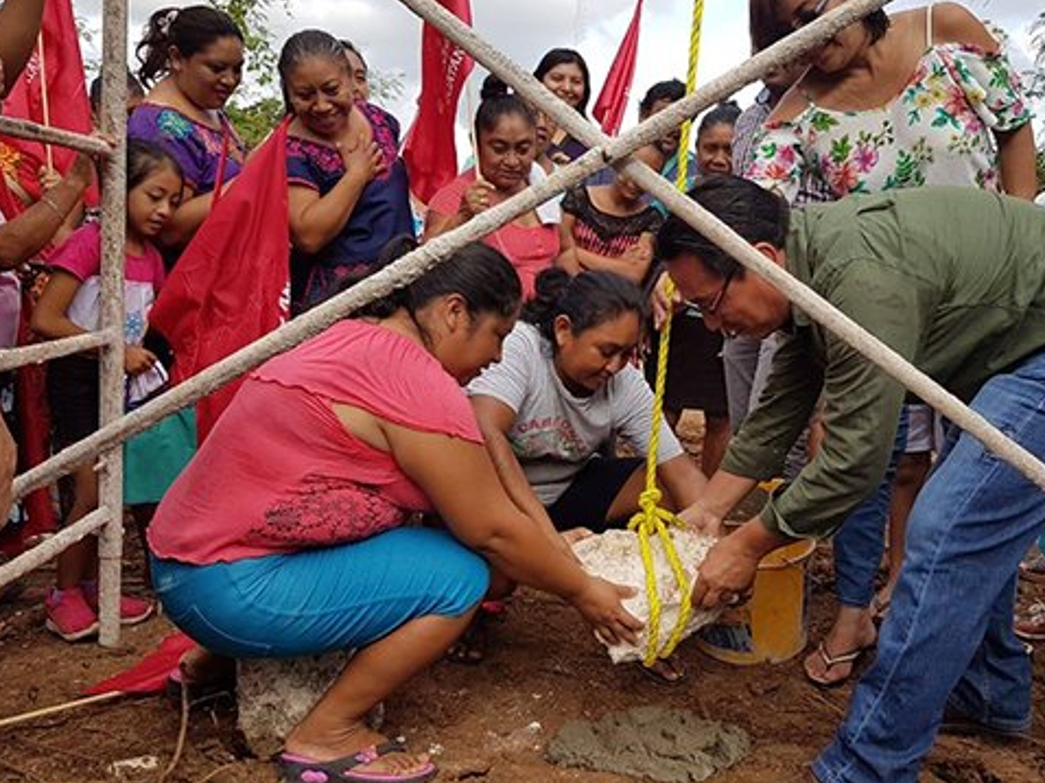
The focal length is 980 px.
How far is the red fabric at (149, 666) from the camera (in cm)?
262.3
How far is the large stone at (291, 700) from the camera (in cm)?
237.1
